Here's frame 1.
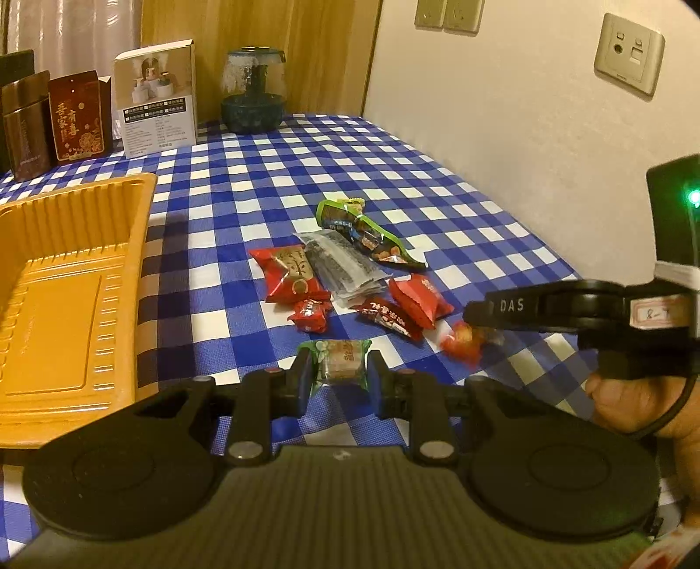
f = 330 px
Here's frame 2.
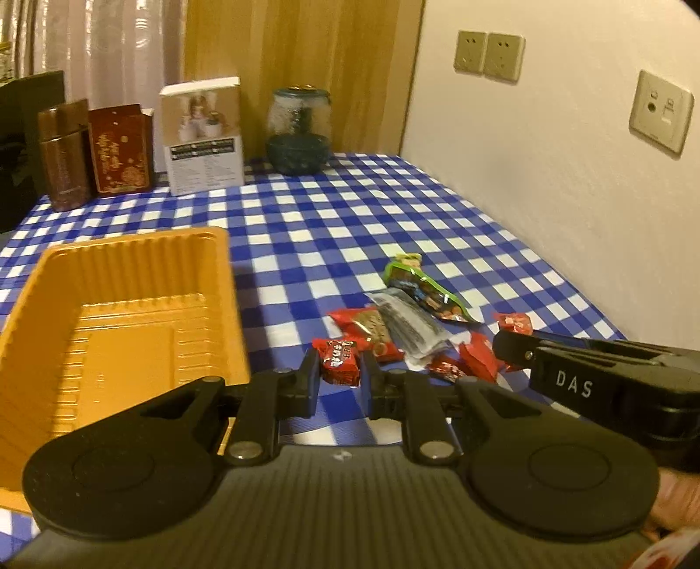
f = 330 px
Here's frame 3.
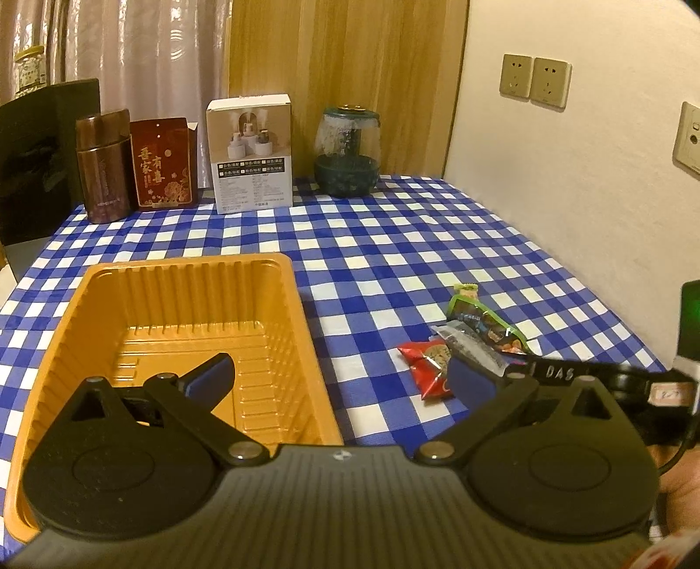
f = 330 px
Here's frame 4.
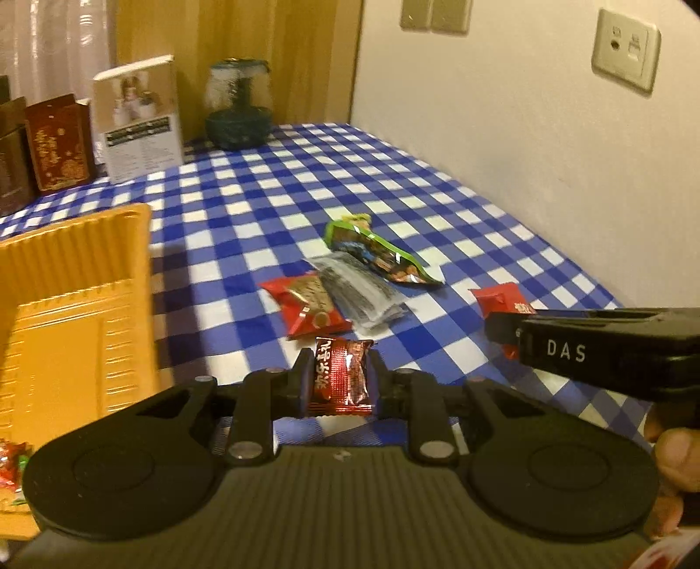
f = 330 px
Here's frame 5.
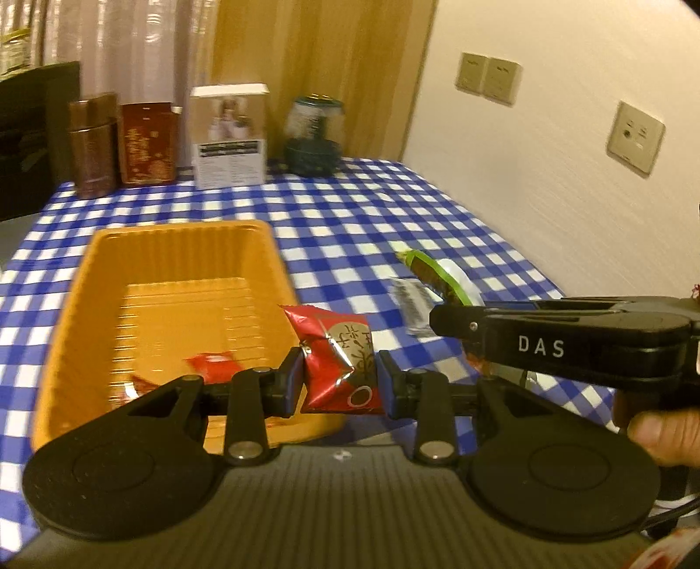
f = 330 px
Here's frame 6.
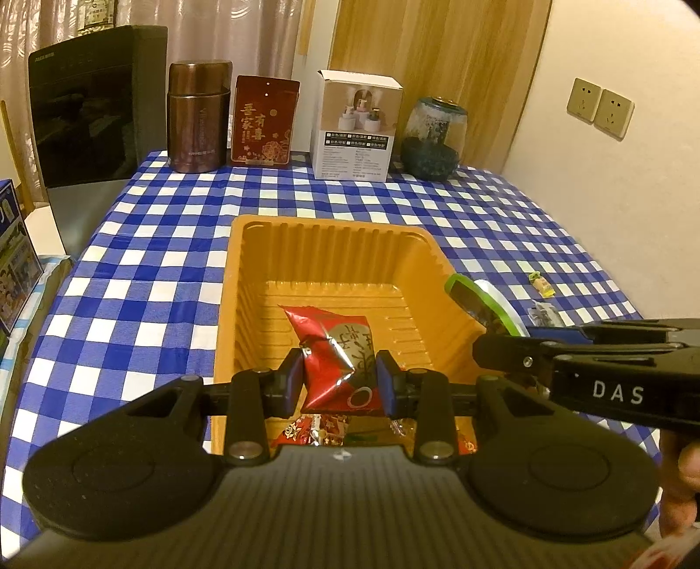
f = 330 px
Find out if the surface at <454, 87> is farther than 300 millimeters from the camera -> yes
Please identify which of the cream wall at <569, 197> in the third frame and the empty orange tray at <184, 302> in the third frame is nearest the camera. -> Of the cream wall at <569, 197> in the third frame and the empty orange tray at <184, 302> in the third frame, nearest the camera position is the empty orange tray.
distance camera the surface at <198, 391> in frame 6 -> The scene depth at the surface at <198, 391> in frame 6 is 83 millimeters.
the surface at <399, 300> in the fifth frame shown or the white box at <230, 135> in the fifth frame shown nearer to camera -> Between the surface at <399, 300> in the fifth frame shown and the white box at <230, 135> in the fifth frame shown, the one that comes first in depth is the surface at <399, 300> in the fifth frame shown.
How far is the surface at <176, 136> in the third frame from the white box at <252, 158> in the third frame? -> The white box at <252, 158> in the third frame lies at a distance from the surface at <176, 136> in the third frame of about 140 millimeters.
